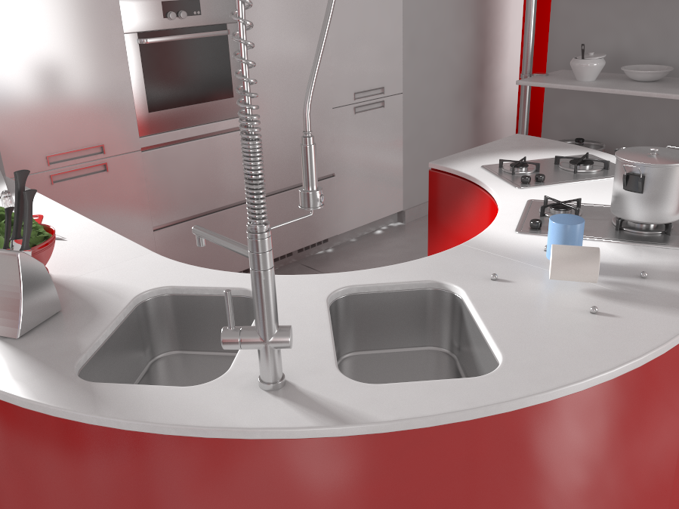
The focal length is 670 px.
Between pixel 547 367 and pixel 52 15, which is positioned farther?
pixel 52 15

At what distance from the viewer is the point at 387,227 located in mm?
4423

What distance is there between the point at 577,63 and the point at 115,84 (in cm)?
255

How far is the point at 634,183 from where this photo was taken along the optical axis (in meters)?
1.75

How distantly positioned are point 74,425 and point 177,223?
7.16 feet

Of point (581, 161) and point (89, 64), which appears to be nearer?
point (581, 161)

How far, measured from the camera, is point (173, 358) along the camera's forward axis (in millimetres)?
1665

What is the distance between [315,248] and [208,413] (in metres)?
2.92

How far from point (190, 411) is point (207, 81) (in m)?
2.33

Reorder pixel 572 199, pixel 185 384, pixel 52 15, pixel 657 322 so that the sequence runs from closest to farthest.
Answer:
pixel 657 322 → pixel 185 384 → pixel 572 199 → pixel 52 15

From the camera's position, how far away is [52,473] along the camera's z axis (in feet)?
4.11

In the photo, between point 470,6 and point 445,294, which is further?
point 470,6

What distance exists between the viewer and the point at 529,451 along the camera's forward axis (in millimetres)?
1208

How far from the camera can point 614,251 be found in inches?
67.6

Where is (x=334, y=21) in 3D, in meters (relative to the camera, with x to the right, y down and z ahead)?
(-0.02, -1.27, 3.63)

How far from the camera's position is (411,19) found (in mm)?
4036

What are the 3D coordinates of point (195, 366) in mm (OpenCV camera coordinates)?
(-349, 273, 1627)

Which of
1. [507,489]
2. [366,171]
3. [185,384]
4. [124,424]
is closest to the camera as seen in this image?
[124,424]

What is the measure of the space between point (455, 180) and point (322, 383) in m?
1.44

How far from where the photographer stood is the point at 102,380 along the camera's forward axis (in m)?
1.41

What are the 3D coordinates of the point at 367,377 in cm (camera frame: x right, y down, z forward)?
(6, 29, 156)

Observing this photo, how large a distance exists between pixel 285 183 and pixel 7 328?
2.37 m

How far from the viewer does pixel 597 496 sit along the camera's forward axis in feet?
4.40
